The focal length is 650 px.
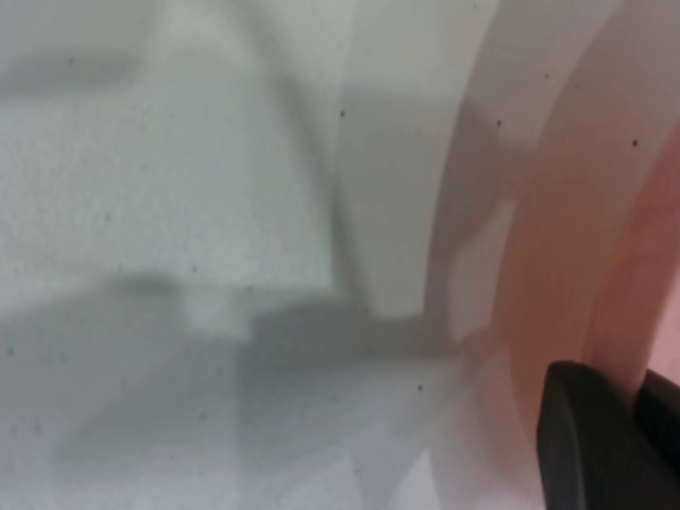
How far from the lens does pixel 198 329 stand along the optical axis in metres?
0.10

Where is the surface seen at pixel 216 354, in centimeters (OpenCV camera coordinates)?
(-2.1, 1.5, 10.3)

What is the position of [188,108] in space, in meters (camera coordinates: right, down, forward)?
(-0.022, -0.022, 0.091)

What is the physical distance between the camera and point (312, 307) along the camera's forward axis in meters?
0.11

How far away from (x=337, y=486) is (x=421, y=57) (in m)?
0.08

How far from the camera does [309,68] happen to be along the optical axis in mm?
101

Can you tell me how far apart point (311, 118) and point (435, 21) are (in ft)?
0.11

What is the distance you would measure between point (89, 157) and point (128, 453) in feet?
0.14

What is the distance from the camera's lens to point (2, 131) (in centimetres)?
7.6

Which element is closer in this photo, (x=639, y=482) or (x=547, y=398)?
(x=639, y=482)

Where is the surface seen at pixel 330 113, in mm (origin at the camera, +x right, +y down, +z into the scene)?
(-3, -24, 105)

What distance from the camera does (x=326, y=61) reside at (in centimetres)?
10.2

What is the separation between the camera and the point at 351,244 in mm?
114

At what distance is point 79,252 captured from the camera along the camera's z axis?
0.280 feet

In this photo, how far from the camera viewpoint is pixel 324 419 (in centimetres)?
11.9

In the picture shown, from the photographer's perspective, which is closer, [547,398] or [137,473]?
[137,473]

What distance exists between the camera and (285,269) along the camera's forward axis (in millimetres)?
106

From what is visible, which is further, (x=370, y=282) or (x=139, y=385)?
(x=370, y=282)

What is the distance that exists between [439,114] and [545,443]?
0.07 m
